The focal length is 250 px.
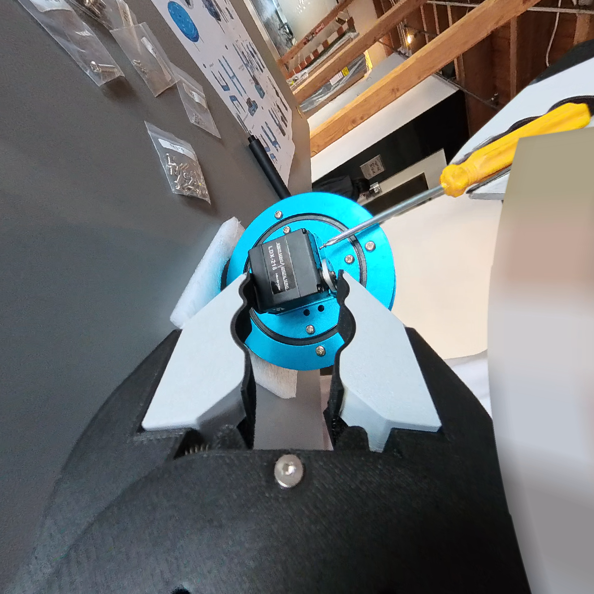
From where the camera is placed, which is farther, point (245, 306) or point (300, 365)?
point (300, 365)

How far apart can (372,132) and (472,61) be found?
5.490ft

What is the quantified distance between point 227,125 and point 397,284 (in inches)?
103.17

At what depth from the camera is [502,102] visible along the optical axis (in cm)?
369.2

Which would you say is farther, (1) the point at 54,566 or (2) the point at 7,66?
(2) the point at 7,66

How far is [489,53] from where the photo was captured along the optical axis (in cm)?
376.8

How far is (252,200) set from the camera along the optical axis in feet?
0.959

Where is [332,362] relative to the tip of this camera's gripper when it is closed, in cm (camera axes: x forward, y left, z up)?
(0.1, -2.2, -5.4)

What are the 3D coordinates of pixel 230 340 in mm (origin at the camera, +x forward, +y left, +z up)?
(87, 23, -15)

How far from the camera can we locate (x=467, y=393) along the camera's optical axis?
6.9 cm

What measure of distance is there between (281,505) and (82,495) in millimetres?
41

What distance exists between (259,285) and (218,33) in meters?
0.432

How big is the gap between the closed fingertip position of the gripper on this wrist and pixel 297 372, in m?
0.125

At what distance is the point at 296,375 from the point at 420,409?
162 mm

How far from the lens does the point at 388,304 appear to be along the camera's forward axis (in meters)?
0.143

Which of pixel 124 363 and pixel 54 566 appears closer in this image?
pixel 54 566

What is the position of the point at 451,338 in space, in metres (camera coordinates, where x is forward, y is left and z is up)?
(2.066, -1.281, -0.347)

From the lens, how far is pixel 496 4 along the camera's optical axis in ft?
6.015

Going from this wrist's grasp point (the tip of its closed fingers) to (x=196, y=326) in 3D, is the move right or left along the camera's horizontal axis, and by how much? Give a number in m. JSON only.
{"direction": "left", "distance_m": 0.037}

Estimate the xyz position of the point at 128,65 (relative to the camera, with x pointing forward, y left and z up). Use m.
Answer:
(0.193, 0.131, 0.179)

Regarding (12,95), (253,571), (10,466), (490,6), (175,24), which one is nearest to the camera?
(253,571)

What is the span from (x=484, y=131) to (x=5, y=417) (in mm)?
251

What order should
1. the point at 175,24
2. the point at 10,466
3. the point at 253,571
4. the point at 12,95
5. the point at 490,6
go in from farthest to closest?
the point at 490,6
the point at 175,24
the point at 12,95
the point at 10,466
the point at 253,571

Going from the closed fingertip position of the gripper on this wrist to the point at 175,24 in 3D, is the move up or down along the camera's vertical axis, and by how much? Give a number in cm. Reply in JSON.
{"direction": "up", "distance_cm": 29.2}

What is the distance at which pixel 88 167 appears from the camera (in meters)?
0.137

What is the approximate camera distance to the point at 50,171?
0.395 ft

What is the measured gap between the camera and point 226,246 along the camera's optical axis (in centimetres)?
19.3
